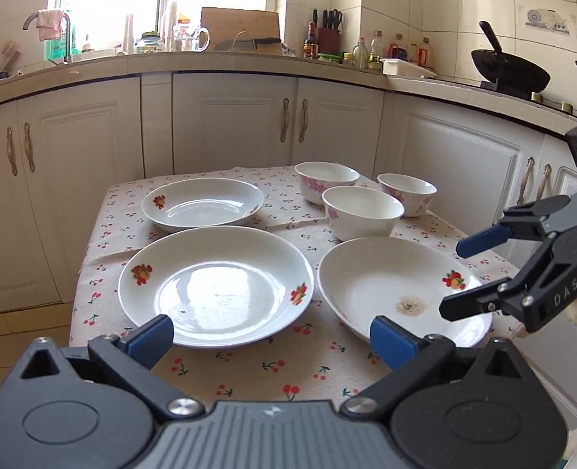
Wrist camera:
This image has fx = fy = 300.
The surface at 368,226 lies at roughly 35.0 cm from the camera.
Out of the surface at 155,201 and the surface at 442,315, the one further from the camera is the surface at 155,201.
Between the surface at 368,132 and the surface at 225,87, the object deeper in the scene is the surface at 368,132.
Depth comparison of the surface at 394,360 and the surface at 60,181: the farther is the surface at 60,181.
